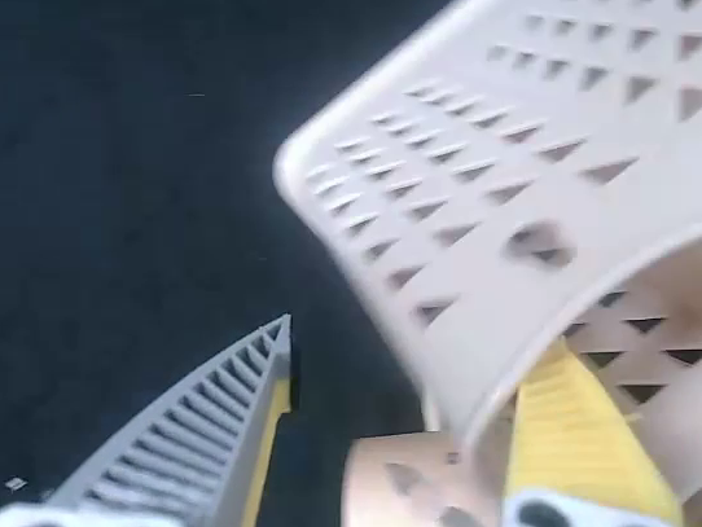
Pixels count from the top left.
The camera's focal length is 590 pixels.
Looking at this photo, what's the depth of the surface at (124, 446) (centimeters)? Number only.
9.0
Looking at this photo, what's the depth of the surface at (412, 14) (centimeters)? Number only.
27.0
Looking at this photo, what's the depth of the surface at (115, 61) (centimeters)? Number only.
28.6
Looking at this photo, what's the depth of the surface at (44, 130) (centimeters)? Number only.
29.1
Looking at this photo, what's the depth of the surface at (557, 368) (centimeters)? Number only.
11.1
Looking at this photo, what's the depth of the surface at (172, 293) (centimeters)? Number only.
27.8
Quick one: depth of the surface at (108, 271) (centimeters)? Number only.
28.3
